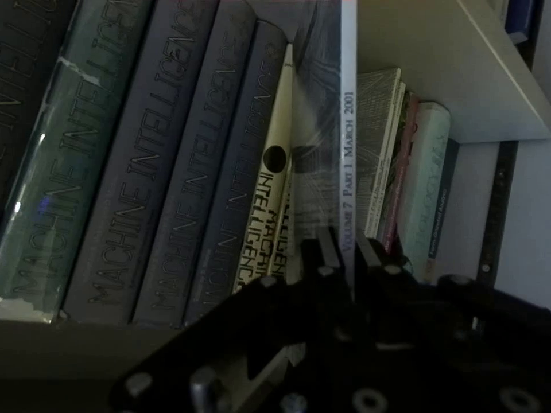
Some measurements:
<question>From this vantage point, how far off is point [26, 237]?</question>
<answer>approx. 213 millimeters</answer>
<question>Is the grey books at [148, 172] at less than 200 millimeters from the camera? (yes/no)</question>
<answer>no</answer>
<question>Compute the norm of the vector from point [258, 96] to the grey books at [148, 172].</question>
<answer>approx. 114 millimeters</answer>
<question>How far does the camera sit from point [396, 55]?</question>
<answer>approx. 321 millimeters</answer>
